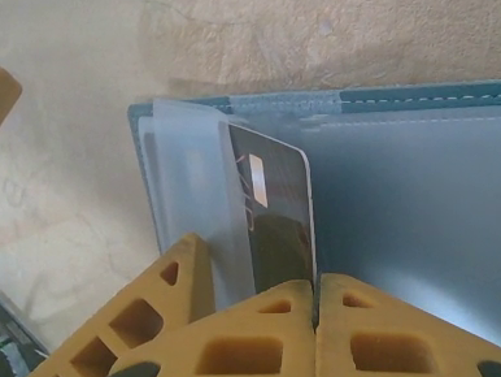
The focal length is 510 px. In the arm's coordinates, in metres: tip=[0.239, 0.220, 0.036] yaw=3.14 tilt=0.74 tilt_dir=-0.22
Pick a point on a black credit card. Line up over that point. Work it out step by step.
Black credit card: pixel (283, 200)
Where the gripper would land: (389, 251)
Gap right in the image ≈ -0.025 m
Gap up in the image ≈ 0.007 m
Image right, in the arm's axes = (cos(yaw), sin(yaw)) = (cos(3.14), sin(3.14)) = (-1.000, 0.002)
Image up, in the arm's axes = (-sin(yaw), cos(yaw)) = (-0.002, -1.000)
Move = gap right × image right + gap up × image up = -0.025 × (-1.000, 0.002) + 0.007 × (-0.002, -1.000) = (0.025, -0.007) m
New position = tip + move = (0.239, 0.220) + (0.025, -0.007) = (0.264, 0.213) m
Distance to move = √(0.025² + (-0.007)²) = 0.026 m
Lined up before moving (within 0.02 m)? 0.026 ≥ 0.02, so no
